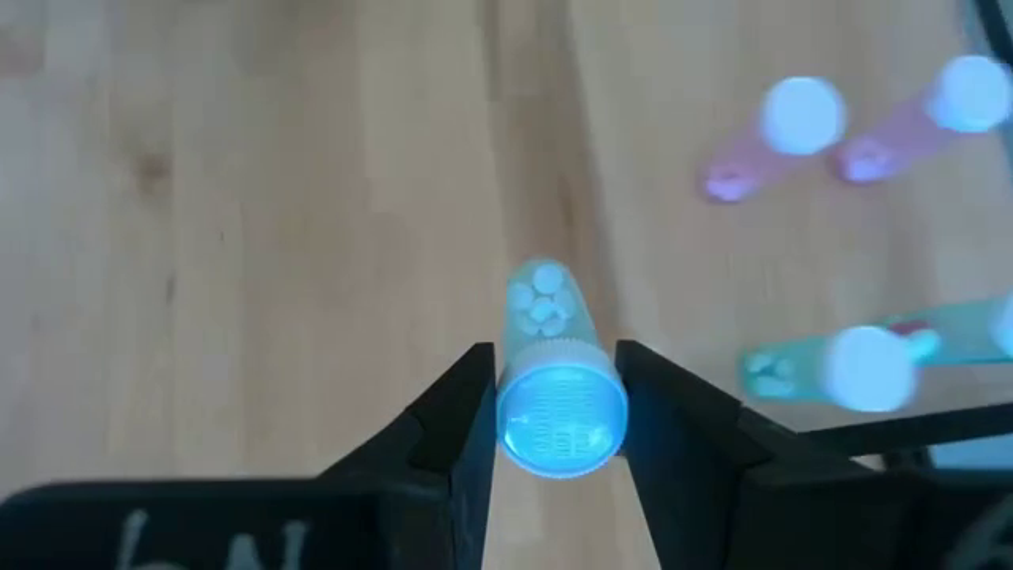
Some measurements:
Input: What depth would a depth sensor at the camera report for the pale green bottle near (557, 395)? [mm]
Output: approx. 94 mm
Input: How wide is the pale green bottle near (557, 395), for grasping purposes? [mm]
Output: approx. 21 mm
